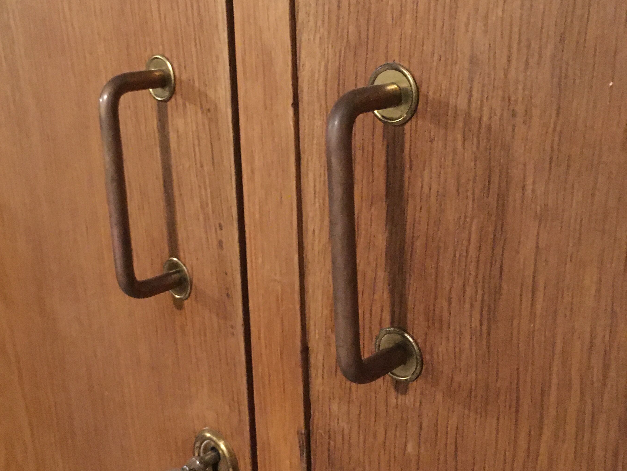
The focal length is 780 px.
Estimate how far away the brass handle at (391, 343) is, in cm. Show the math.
Edge pixels: (374, 71), (378, 378)
Real size ≈ 10.7 cm
Size in pixels = sqrt((378 - 374)^2 + (378 - 71)^2) = 307 px
Distance from the camera = focal length * real size / size in pixels = 780 * 10.7 / 307 = 27.2 cm
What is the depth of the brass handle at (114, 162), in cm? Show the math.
Edge pixels: (155, 55), (176, 297)
Real size ≈ 11.3 cm
Size in pixels = sqrt((176 - 155)^2 + (297 - 55)^2) = 243 px
Distance from the camera = focal length * real size / size in pixels = 780 * 11.3 / 243 = 36.3 cm
